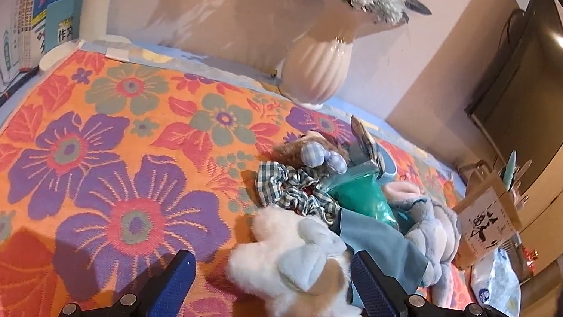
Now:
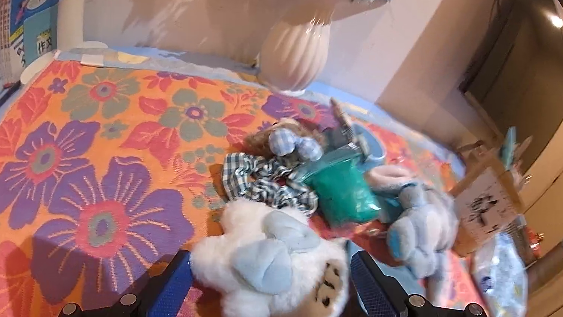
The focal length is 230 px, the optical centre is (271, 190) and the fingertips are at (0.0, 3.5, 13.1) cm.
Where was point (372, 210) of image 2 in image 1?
[390, 221]
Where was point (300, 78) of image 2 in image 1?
[321, 93]
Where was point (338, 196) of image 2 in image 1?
[361, 207]
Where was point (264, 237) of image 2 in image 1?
[304, 243]
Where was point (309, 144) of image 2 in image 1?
[337, 158]
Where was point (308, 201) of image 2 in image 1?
[334, 211]
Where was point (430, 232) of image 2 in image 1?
[438, 244]
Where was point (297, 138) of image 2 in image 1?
[326, 152]
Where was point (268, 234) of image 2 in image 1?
[307, 240]
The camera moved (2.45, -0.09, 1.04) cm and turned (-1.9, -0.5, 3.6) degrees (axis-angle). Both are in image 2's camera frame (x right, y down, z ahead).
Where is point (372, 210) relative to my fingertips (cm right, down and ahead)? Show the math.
Match in image 1: (390, 221)
Lens distortion: too large to triangulate
Estimated depth: about 16.0 cm
Right of the camera: about 7.6 cm
Down from the camera: about 1.4 cm
Offset = (right, down, depth) - fingertips = (7.6, 1.4, 16.0) - (0.0, 3.5, 13.1) = (7.6, -2.1, 2.9) cm
Between the fingers? no
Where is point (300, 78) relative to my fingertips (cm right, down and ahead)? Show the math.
Match in image 1: (321, 93)
Lens distortion: too large to triangulate
Estimated depth: about 27.8 cm
Right of the camera: about 3.8 cm
Down from the camera: about -14.8 cm
Offset = (right, down, depth) - fingertips = (3.8, -14.8, 27.8) - (0.0, 3.5, 13.1) = (3.8, -18.3, 14.7) cm
Between the fingers? no
